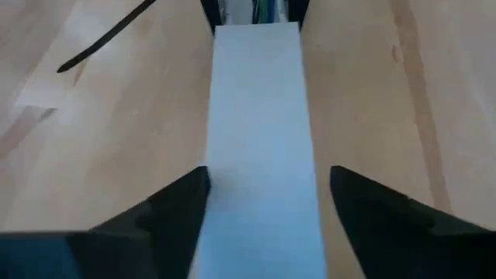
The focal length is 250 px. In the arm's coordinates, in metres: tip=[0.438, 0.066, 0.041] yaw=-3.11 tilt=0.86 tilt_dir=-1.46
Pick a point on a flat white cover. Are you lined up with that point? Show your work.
Flat white cover: pixel (260, 116)
Going straight down, the gripper lands at: (271, 182)
Error right in the image ≈ -0.004 m
Error up in the image ≈ 0.033 m
Image right, in the arm's axes = (cos(yaw), sin(yaw)) = (cos(-3.11), sin(-3.11)) = (-1.000, -0.032)
Image up, in the arm's axes = (-sin(yaw), cos(yaw)) = (0.032, -1.000)
Move = error right · image right + error up · image up = -0.004 · (-1.000, -0.032) + 0.033 · (0.032, -1.000) = (0.005, -0.033) m
Target = tip + move = (0.438, 0.066) + (0.005, -0.033) = (0.443, 0.033) m
Distance to move = √(0.005² + (-0.033)²) = 0.033 m
Lined up (within 0.02 m)? 0.033 ≥ 0.02, so no
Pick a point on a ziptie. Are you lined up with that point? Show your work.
Ziptie: pixel (101, 39)
Going straight down, the gripper lands at: (271, 182)
Error right in the image ≈ -0.148 m
Error up in the image ≈ 0.155 m
Image right, in the arm's axes = (cos(yaw), sin(yaw)) = (cos(-3.11), sin(-3.11)) = (-1.000, -0.032)
Image up, in the arm's axes = (-sin(yaw), cos(yaw)) = (0.032, -1.000)
Move = error right · image right + error up · image up = -0.148 · (-1.000, -0.032) + 0.155 · (0.032, -1.000) = (0.153, -0.150) m
Target = tip + move = (0.438, 0.066) + (0.153, -0.150) = (0.591, -0.084) m
Distance to move = √(0.153² + (-0.150)²) = 0.214 m
Lined up (within 0.02 m)? 0.214 ≥ 0.02, so no
